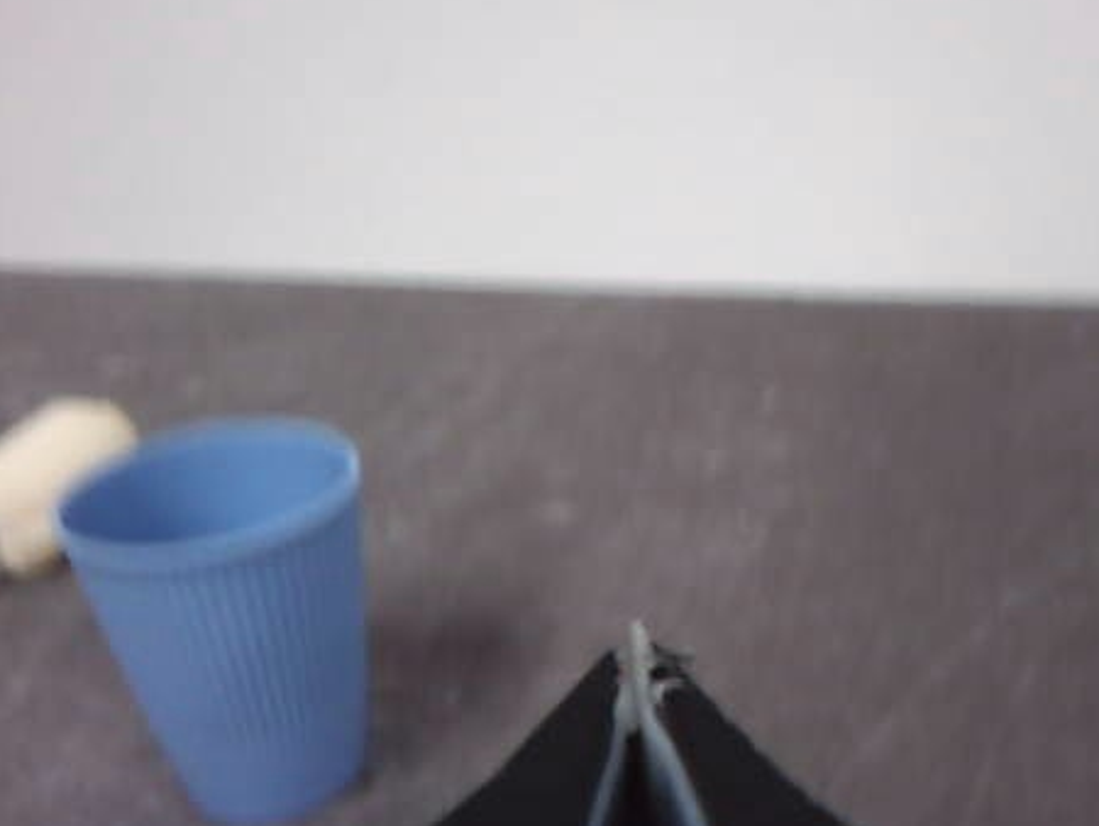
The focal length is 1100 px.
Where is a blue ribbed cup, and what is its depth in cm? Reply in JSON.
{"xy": [213, 548], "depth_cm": 27.9}
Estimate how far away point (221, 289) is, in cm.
82.9
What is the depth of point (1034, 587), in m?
0.434
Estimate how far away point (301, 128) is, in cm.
77.9
